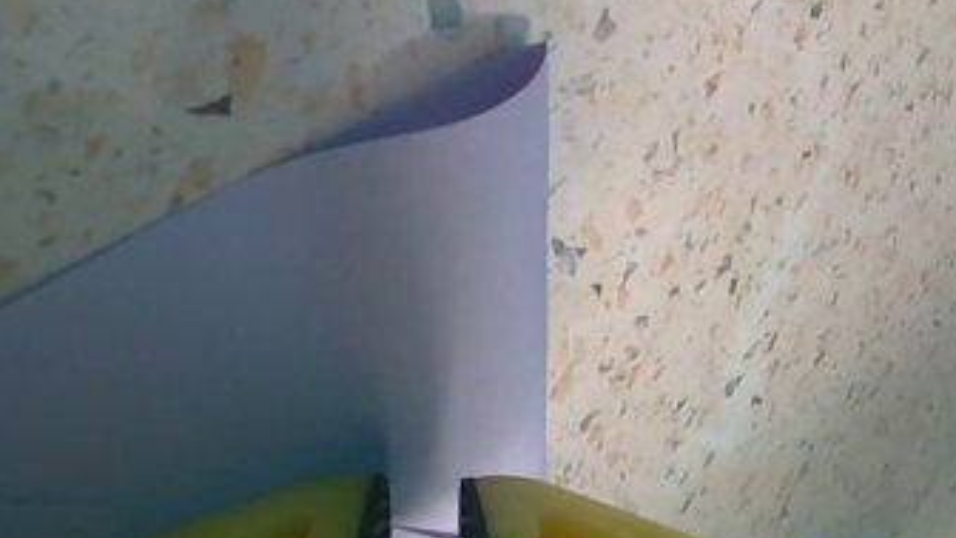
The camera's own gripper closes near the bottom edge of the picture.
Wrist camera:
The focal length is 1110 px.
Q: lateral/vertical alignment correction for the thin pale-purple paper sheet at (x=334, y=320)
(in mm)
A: left: 7 millimetres / up: 23 millimetres
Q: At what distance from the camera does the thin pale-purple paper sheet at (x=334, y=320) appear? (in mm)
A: 82 millimetres
